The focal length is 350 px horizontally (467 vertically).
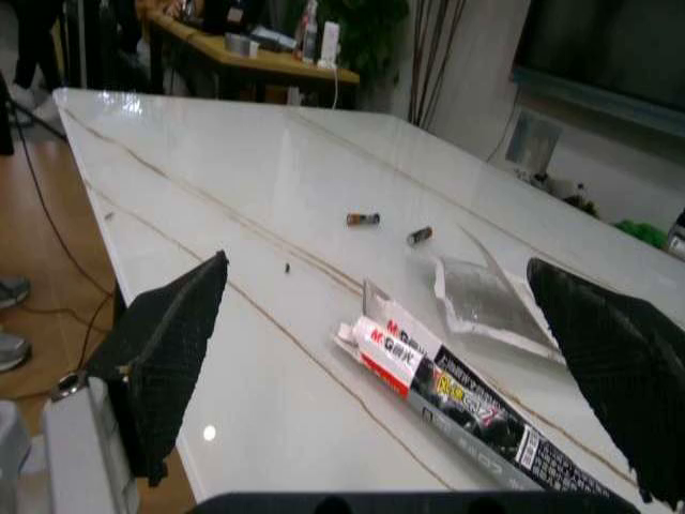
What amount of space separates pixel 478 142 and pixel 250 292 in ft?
8.050

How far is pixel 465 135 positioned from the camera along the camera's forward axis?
2.453m

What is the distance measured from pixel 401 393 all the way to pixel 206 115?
50.3 cm

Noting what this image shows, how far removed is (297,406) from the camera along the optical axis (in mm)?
187

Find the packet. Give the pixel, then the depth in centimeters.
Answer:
(461, 403), 20.5 centimeters

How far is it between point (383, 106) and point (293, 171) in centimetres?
270.7

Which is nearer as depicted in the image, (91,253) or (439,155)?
(439,155)

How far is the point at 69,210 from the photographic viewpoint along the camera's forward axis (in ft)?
5.674

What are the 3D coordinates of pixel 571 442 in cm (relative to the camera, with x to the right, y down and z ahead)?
(14.3, 8.4, 21.1)

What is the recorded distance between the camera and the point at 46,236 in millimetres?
1556

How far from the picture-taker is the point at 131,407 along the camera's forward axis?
0.068 m

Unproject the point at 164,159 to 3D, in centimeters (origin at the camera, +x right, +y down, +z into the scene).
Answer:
(-20.1, -8.8, 39.9)

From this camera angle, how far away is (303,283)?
27.5cm

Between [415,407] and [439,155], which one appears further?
[439,155]

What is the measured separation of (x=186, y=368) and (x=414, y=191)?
46.4 cm

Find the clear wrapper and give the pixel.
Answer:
[487,304]

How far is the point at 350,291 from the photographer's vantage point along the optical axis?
281 millimetres

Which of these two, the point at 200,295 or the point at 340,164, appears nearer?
the point at 200,295

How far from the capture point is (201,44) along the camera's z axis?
1467mm
